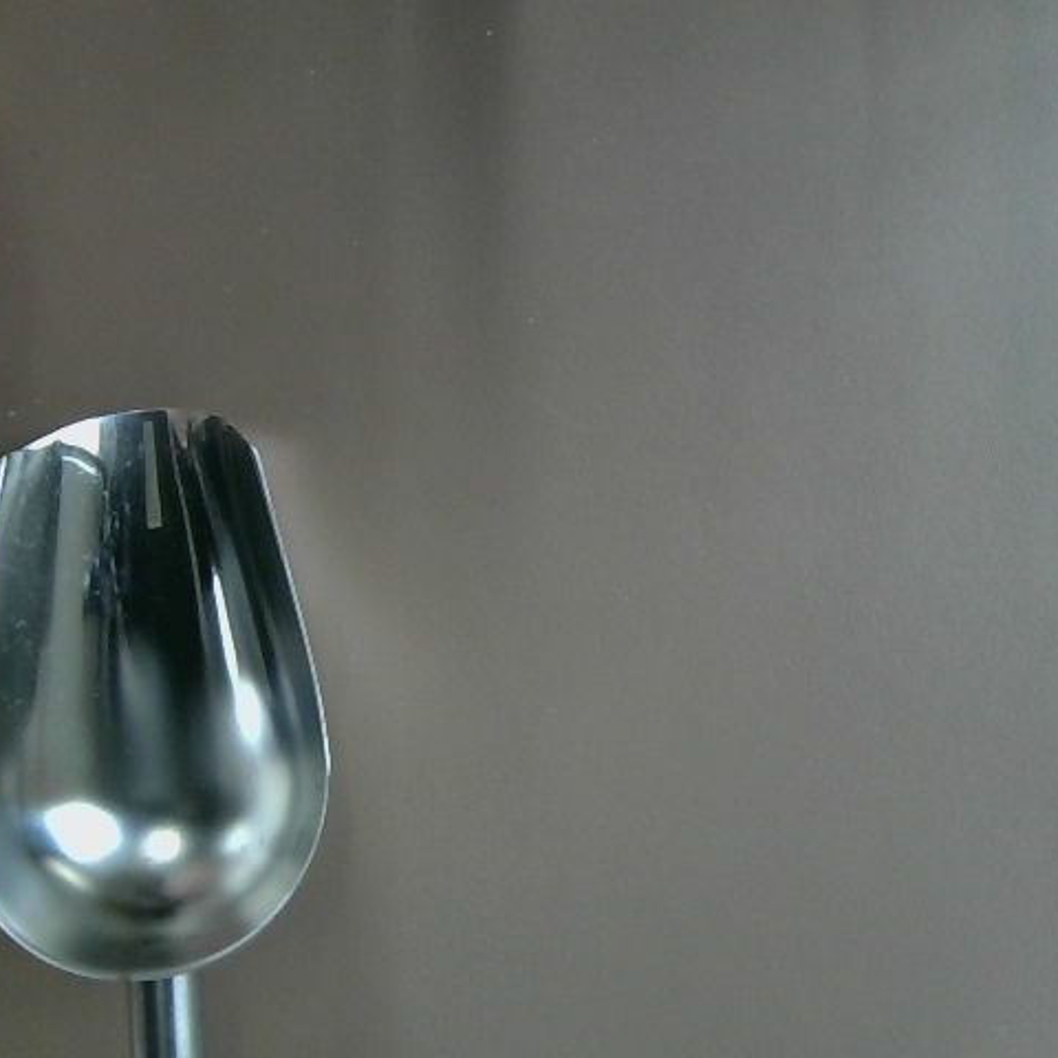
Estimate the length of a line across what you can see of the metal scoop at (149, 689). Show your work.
Real size ≈ 15.0 cm
Opposite edges: (118, 978), (179, 412)
Apparent size = √((179 − 118)² + (978 − 412)²) = 569 px
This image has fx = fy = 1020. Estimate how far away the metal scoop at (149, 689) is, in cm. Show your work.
Depth = focal length × real size / apparent size = 1020 × 15.0 / 569 = 26.9 cm
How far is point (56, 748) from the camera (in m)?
0.27
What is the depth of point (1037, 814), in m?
0.30
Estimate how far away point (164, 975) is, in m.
0.26
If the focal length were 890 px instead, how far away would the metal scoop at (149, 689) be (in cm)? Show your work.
Depth = focal length × real size / apparent size = 890 × 15.0 / 569 = 23.5 cm
